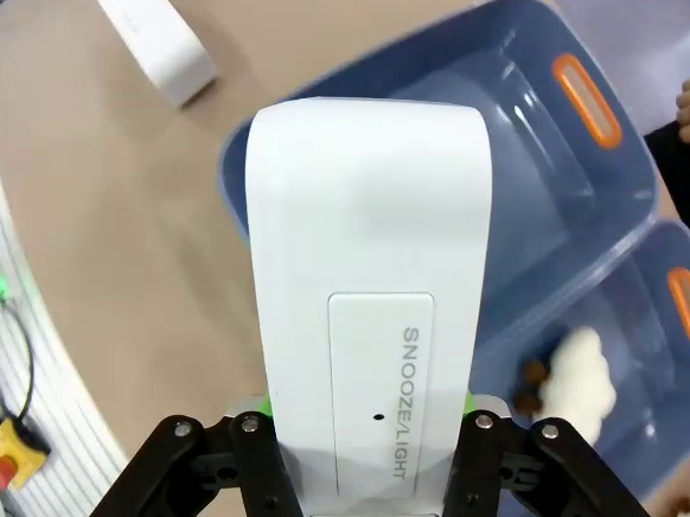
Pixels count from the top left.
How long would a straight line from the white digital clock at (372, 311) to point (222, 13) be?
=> 0.389 m.
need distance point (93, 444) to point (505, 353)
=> 0.537 m.
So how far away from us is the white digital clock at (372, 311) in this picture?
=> 0.084 m.
